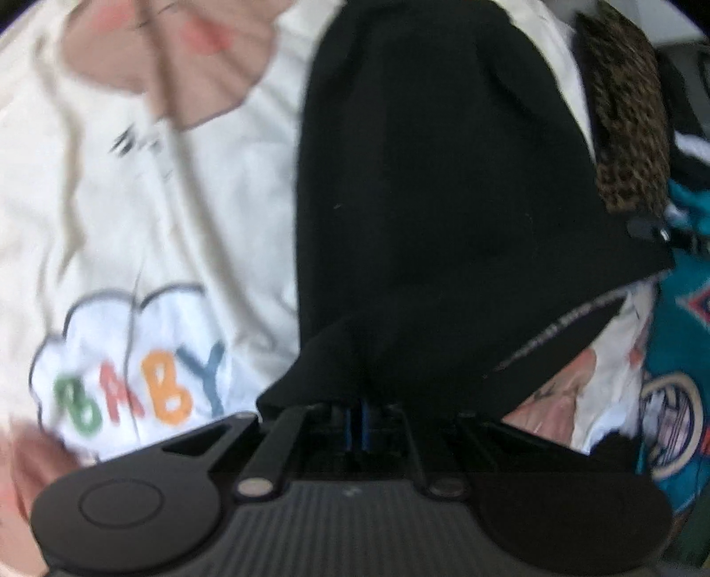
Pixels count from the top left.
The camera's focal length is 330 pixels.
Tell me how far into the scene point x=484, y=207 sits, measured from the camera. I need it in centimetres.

19.7

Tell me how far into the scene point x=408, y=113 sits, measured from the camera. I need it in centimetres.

17.5

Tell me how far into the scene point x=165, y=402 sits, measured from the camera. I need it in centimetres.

14.6

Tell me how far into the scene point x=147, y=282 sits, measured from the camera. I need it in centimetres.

13.8

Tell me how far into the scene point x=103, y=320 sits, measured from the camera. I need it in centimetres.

13.0

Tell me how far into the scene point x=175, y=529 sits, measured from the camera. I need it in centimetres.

4.1

